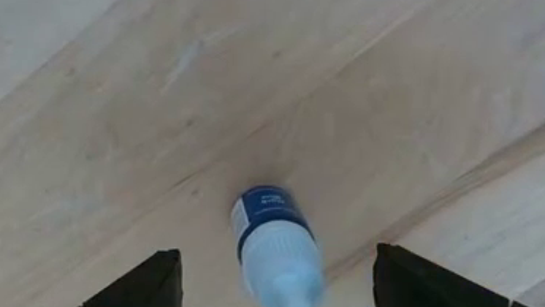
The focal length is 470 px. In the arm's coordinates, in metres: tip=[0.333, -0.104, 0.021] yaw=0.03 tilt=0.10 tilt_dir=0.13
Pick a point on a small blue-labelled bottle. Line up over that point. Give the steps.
Small blue-labelled bottle: at (276, 255)
Spot straight below the gripper: (274, 258)
Error right in the image ≈ -0.001 m
Error up in the image ≈ 0.005 m
Image right, in the arm's axes = (cos(yaw), sin(yaw)) = (cos(0.03), sin(0.03)) = (1.000, 0.030)
Image up, in the arm's axes = (-sin(yaw), cos(yaw)) = (-0.030, 1.000)
Move = error right × image right + error up × image up = -0.001 × (1.000, 0.030) + 0.005 × (-0.030, 1.000) = (-0.001, 0.005) m
Goal = tip + move = (0.333, -0.104) + (-0.001, 0.005) = (0.332, -0.099) m
Distance to move = √((-0.001)² + 0.005²) = 0.005 m
Lined up before moving (within 0.02 m)? 0.005 < 0.02, so yes
